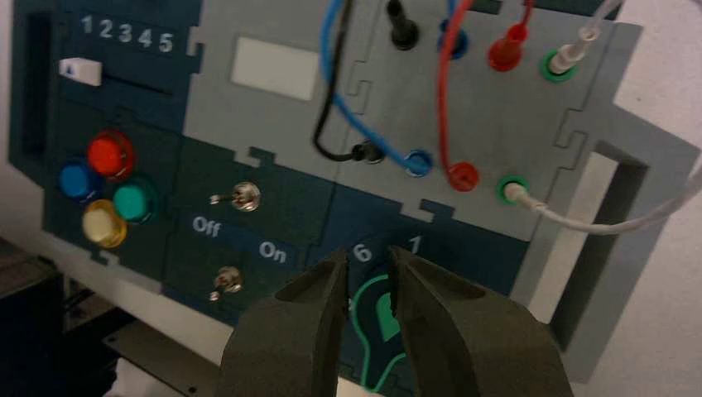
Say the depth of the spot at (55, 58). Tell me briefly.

Roughly 22.6 cm from the viewpoint.

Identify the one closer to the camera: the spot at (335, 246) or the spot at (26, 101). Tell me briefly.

The spot at (335, 246).

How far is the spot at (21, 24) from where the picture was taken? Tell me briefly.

Somewhere near 23.1 cm.

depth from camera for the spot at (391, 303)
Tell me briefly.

The spot at (391, 303) sits about 14.9 cm away.

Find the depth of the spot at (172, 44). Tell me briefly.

About 20.2 cm from the camera.

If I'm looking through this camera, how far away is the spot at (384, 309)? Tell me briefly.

16.7 cm or so.

